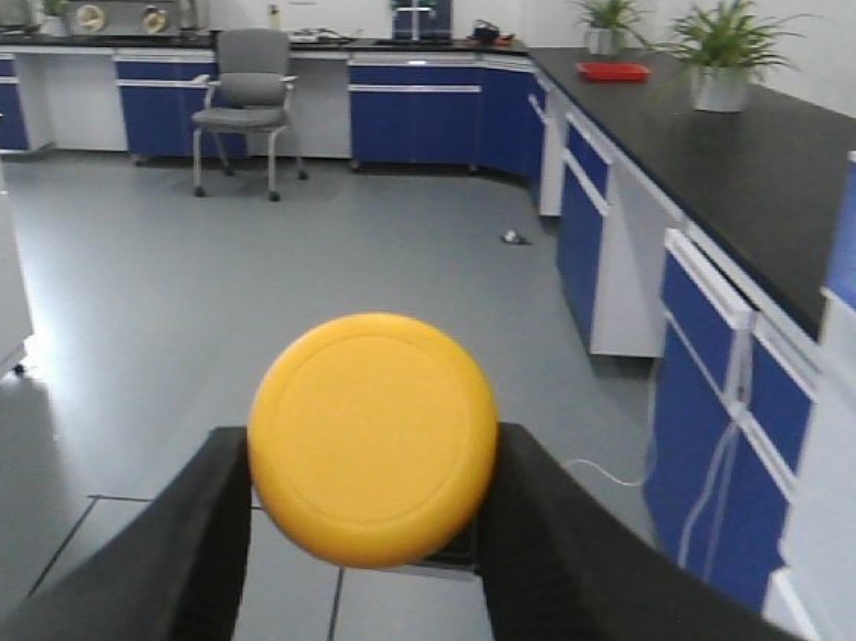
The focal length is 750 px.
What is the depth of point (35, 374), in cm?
235.0
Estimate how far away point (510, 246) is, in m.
3.46
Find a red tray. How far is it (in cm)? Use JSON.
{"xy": [592, 70], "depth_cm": 307.4}
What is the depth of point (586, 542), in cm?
8.4
